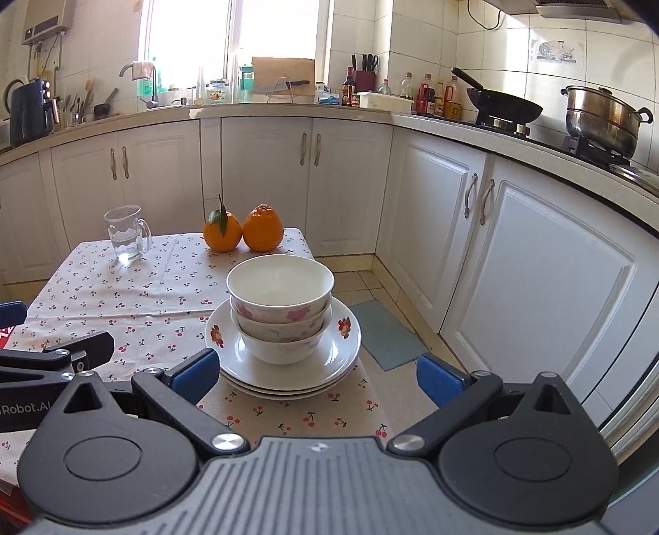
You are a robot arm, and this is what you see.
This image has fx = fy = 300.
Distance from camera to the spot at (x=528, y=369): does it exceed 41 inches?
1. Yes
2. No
2. No
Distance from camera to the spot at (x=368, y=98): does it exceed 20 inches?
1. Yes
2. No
1. Yes
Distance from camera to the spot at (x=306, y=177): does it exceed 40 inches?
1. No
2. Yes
2. Yes
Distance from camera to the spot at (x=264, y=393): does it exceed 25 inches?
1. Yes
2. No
2. No
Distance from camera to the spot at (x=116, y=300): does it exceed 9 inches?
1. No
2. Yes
2. Yes
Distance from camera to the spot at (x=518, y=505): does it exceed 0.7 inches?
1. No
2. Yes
2. Yes
